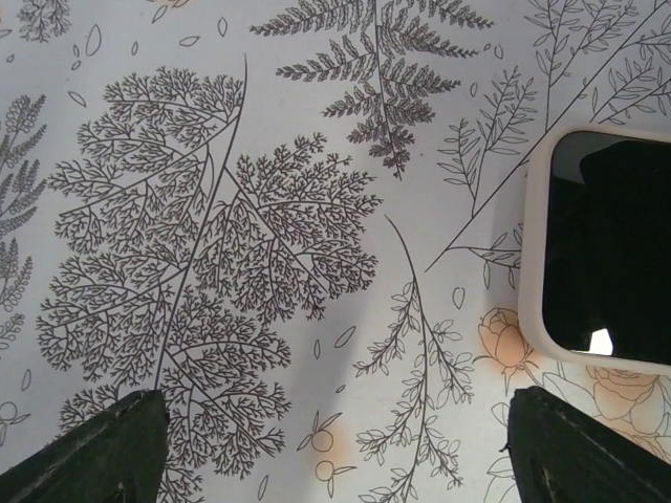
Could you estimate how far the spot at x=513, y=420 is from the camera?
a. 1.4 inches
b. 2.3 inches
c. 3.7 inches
c
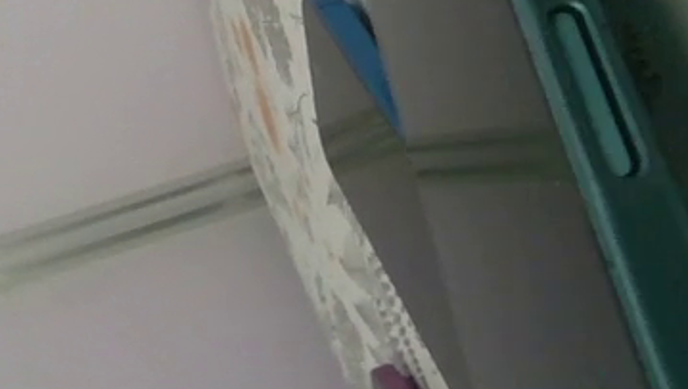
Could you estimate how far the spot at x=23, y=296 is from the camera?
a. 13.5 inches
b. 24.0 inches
b
